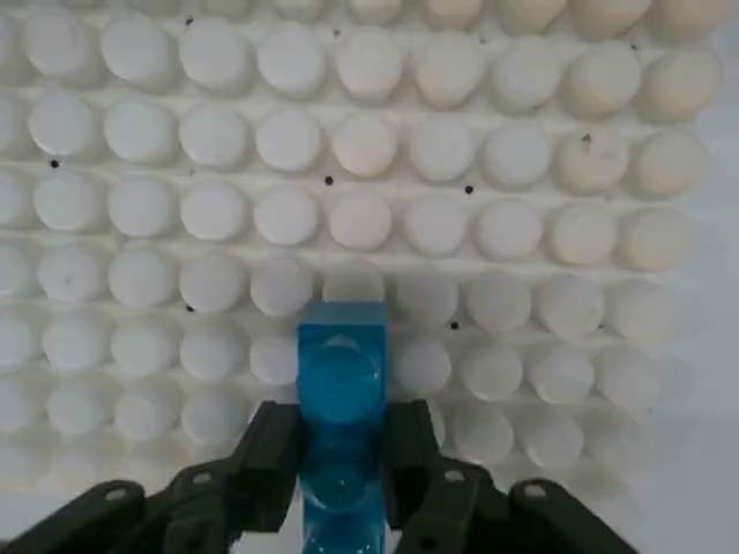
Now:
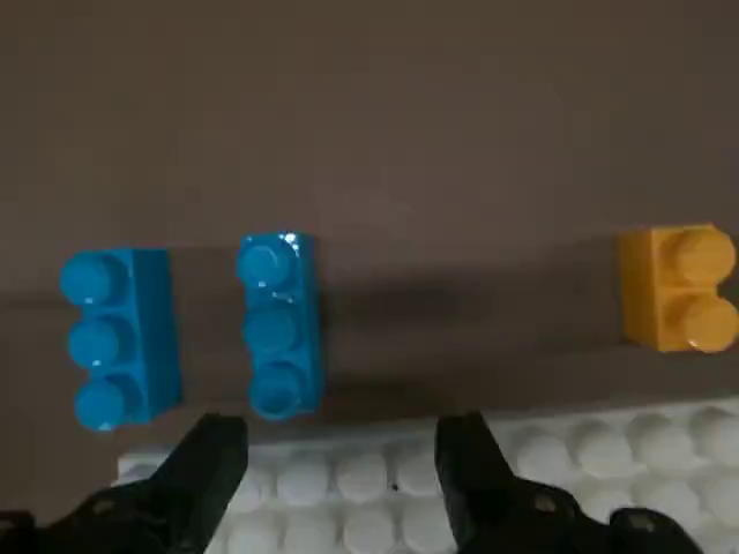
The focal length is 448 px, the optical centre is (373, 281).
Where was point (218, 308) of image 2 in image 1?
out of view
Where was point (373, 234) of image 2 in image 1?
out of view
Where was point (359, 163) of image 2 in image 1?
out of view
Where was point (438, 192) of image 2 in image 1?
out of view
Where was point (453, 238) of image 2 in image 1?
out of view
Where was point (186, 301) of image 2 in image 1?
out of view
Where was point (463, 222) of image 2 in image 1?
out of view
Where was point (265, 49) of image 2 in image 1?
out of view
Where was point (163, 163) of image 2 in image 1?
out of view
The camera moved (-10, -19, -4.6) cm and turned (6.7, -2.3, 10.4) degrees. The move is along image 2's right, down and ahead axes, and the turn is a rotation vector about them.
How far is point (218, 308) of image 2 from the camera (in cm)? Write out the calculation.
Same point in image 1: out of view, so can't triangulate
Estimated depth: about 27.0 cm
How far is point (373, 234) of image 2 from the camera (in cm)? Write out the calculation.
Same point in image 1: out of view, so can't triangulate
Estimated depth: about 26.4 cm
